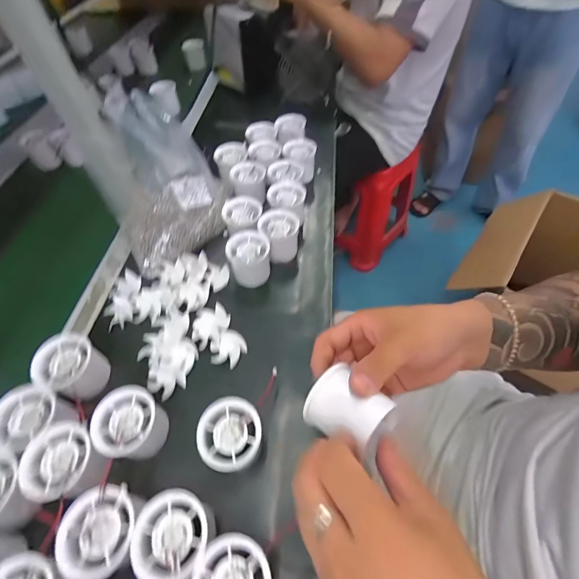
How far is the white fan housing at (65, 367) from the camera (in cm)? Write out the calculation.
Edges: (37, 350), (108, 380)
Real size ≈ 8.5 cm
Size in pixels = sqrt((108 - 37)^2 + (380 - 350)^2) = 77 px
Focal length ≈ 320 px
Depth = focal length * real size / size in pixels = 320 * 8.5 / 77 = 35.3 cm
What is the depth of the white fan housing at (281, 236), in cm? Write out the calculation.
Edges: (278, 209), (278, 264)
Real size ≈ 7.8 cm
Size in pixels = 264 - 209 = 55 px
Depth = focal length * real size / size in pixels = 320 * 7.8 / 55 = 45.4 cm
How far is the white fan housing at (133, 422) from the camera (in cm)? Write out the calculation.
Edges: (89, 423), (169, 423)
Real size ≈ 7.9 cm
Size in pixels = 169 - 89 = 80 px
Depth = focal length * real size / size in pixels = 320 * 7.9 / 80 = 31.6 cm
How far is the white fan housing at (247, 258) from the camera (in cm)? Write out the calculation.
Edges: (247, 230), (247, 288)
Real size ≈ 8.0 cm
Size in pixels = 288 - 230 = 58 px
Depth = focal length * real size / size in pixels = 320 * 8.0 / 58 = 44.1 cm
